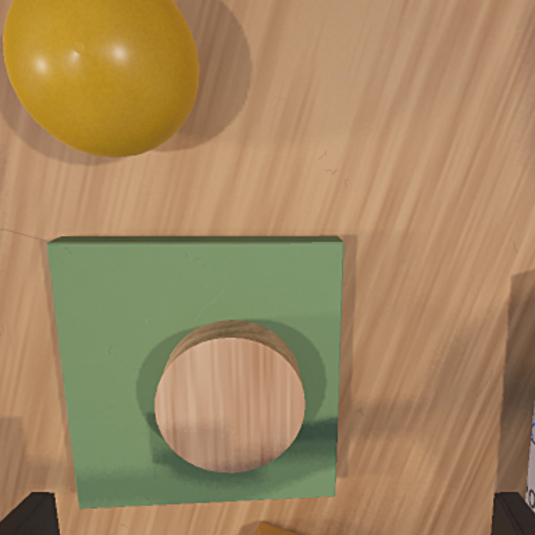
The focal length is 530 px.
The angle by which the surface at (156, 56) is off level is 41 deg.
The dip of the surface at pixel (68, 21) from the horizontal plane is 12 deg.
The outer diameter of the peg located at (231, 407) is 0.04 meters.
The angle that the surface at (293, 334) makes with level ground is 0 deg.
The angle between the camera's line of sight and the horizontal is 78 deg.
